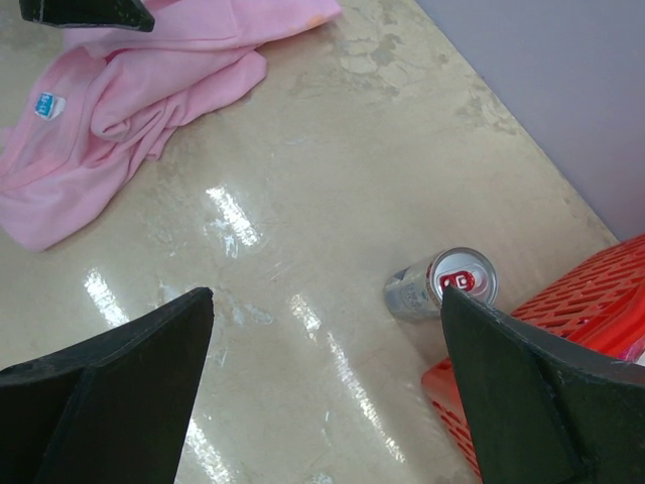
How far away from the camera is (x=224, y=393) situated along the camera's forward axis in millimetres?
376

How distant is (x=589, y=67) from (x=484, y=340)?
1.247 feet

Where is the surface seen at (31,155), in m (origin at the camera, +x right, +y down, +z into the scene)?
(-0.278, -0.086, 0.364)

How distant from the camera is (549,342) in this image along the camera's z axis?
90 millimetres

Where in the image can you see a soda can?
(443, 284)

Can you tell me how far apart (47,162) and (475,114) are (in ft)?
1.488

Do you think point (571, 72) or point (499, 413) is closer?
point (499, 413)

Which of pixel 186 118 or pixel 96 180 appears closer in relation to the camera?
pixel 96 180

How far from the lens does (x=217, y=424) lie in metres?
0.370

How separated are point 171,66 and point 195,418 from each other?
1.088 feet

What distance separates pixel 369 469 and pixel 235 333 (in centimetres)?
18.3

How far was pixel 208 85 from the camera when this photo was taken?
41.0cm

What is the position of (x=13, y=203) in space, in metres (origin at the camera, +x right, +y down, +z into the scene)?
(-0.290, -0.041, 0.358)

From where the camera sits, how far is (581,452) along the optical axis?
67 millimetres

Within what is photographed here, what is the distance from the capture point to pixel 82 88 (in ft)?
1.129

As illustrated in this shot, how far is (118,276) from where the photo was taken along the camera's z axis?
387 millimetres

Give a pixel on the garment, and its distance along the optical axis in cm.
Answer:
(131, 101), 35.3 cm

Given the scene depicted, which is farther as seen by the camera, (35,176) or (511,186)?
(511,186)

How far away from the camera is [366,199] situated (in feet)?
1.411
